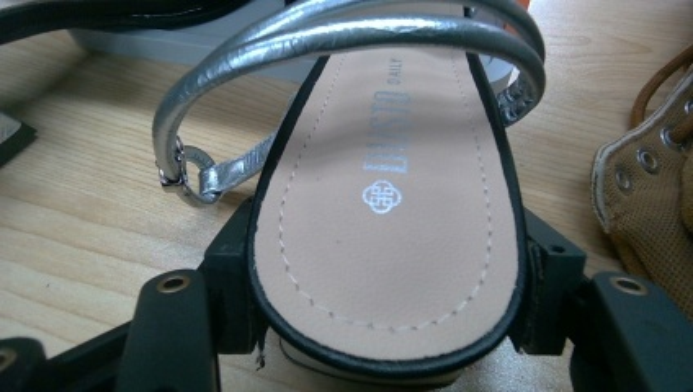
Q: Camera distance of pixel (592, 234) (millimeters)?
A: About 118 millimeters
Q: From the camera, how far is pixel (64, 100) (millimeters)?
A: About 168 millimeters
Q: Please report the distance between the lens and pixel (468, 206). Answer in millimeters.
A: About 62 millimeters
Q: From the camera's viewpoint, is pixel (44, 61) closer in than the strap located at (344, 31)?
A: No
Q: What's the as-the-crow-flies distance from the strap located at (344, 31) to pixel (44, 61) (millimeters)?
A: About 212 millimeters
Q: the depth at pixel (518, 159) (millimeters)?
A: About 137 millimeters
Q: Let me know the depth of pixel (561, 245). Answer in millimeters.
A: About 64 millimeters
